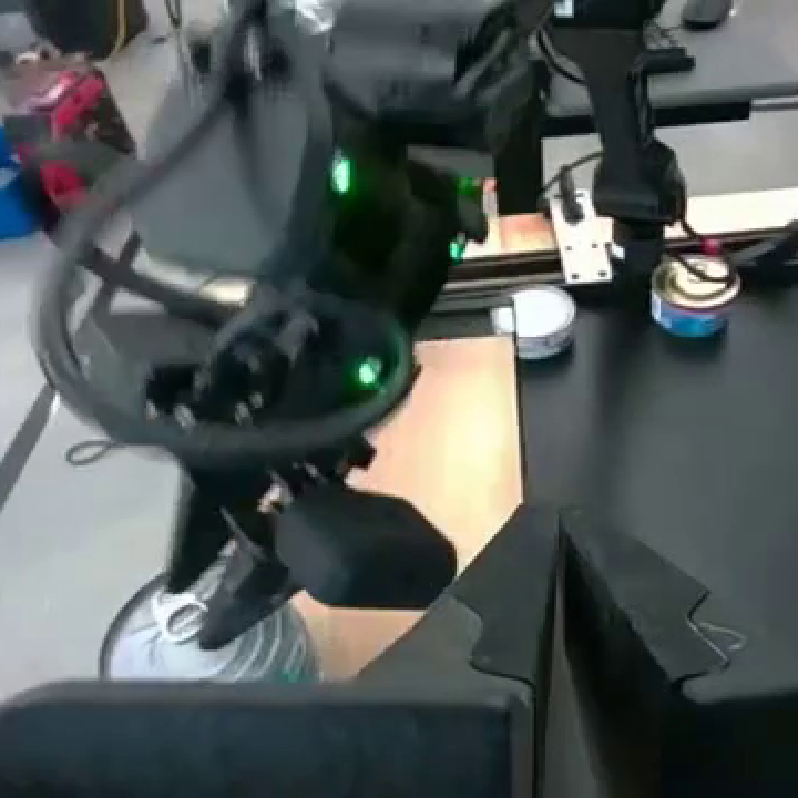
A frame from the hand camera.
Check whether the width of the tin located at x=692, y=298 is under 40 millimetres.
Nope
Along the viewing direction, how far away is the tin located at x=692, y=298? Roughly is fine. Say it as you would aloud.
Seven hundred fifteen millimetres
